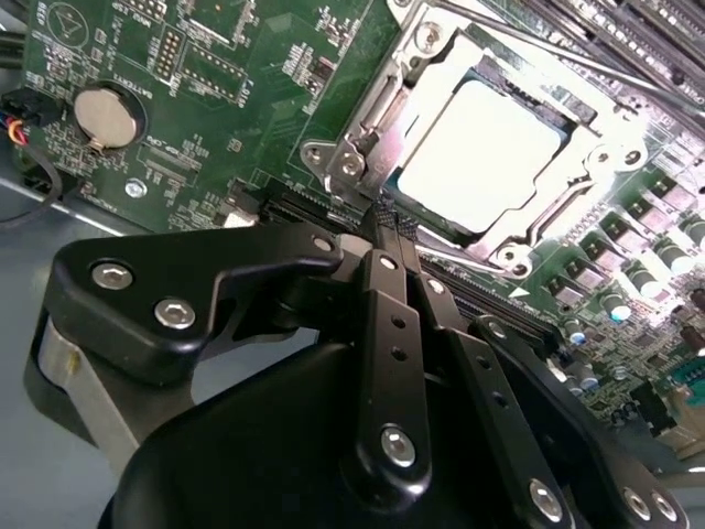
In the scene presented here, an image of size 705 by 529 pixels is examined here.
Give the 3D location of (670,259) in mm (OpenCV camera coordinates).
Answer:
(121, -1, 163)

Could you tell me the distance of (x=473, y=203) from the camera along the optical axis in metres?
0.153

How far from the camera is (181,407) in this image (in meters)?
0.068

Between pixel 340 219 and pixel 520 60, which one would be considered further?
pixel 340 219

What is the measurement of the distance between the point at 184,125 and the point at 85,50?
36 mm

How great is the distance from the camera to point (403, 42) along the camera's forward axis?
12.7 centimetres

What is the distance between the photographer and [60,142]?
156mm

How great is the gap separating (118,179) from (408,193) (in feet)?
0.355

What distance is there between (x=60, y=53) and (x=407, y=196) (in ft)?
0.402

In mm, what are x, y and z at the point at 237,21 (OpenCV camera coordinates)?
(-34, -73, 131)

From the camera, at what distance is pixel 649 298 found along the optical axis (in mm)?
182

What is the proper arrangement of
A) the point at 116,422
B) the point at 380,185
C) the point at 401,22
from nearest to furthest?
the point at 116,422
the point at 401,22
the point at 380,185

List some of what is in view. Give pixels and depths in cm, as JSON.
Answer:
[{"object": "coin battery", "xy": [108, 116], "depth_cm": 14.3}, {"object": "cpu cover", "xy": [369, 122], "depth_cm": 14.0}, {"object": "thin metal lever rod", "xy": [551, 50], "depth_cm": 12.9}]

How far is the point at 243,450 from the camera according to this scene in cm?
6.1

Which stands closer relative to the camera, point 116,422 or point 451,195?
point 116,422

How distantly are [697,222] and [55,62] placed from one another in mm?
231

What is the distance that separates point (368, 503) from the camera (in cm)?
6.0

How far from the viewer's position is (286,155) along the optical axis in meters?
0.155
